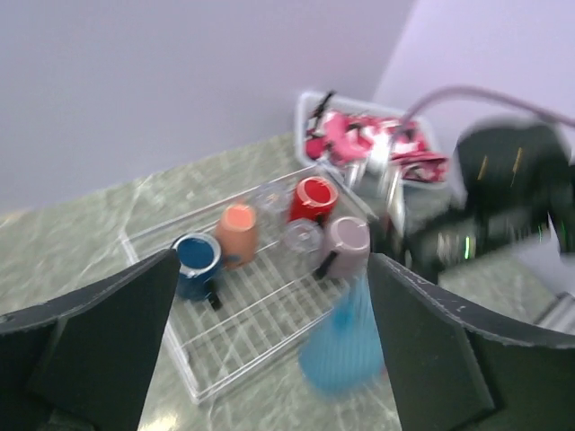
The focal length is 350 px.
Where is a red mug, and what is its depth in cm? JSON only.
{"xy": [316, 195], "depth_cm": 65.5}
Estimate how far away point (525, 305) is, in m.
0.77
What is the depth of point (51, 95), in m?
0.54
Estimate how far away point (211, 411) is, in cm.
53.1
